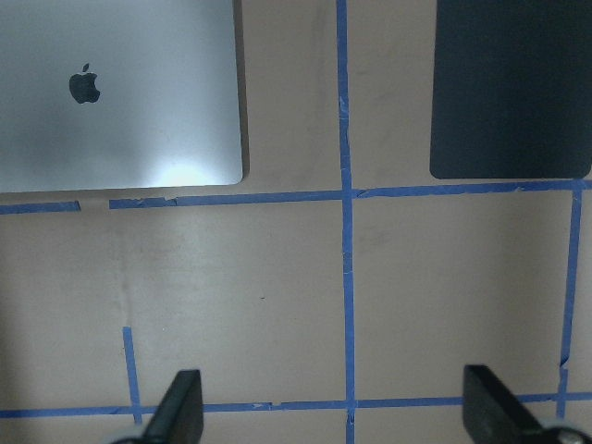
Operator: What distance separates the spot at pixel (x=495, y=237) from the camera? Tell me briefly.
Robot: The spot at pixel (x=495, y=237) sits about 17.8 inches away.
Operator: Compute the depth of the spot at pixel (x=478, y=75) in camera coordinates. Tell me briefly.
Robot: It's roughly 16.6 inches from the lens.
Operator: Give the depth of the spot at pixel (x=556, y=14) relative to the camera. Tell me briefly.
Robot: Approximately 16.0 inches.
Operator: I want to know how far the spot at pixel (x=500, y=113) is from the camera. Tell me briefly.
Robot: About 16.8 inches.
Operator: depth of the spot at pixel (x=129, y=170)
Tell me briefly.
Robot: I'd estimate 17.3 inches.
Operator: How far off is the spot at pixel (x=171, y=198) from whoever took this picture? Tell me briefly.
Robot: I'd estimate 17.8 inches.
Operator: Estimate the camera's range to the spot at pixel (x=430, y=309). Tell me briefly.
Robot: That's 18.4 inches.
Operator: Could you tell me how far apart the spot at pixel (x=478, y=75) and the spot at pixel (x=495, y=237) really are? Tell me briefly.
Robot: About 6.5 inches.
